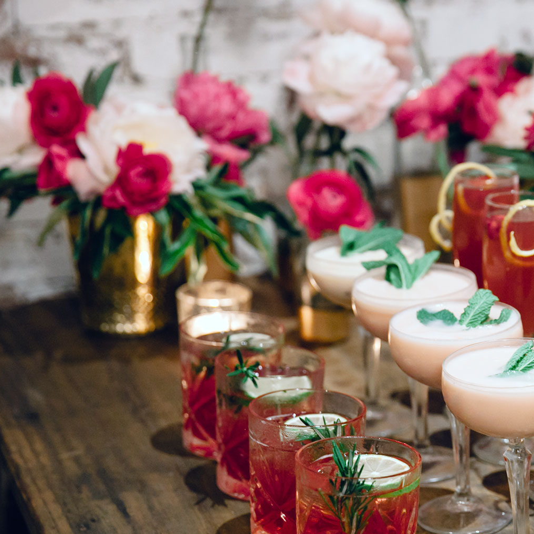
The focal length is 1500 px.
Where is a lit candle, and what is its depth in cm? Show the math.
Position in the image: (211, 297)
Opposite edges: (177, 301), (251, 294)
Size in pixels = sqrt((251 - 177)**2 + (301 - 294)**2) = 74 px
Real size ~ 7.6 cm
Depth = focal length * real size / size in pixels = 1500 * 7.6 / 74 = 154.1 cm
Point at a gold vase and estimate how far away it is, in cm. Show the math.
Position in the image: (128, 284)
Opposite edges: (120, 334), (142, 215)
Size in pixels = sqrt((142 - 120)**2 + (334 - 215)**2) = 121 px
Real size ~ 13.1 cm
Depth = focal length * real size / size in pixels = 1500 * 13.1 / 121 = 162.4 cm
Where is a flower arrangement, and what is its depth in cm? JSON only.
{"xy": [123, 163], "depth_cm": 147.5}
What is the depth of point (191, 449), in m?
1.355
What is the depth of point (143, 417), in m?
1.427
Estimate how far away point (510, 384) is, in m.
1.096
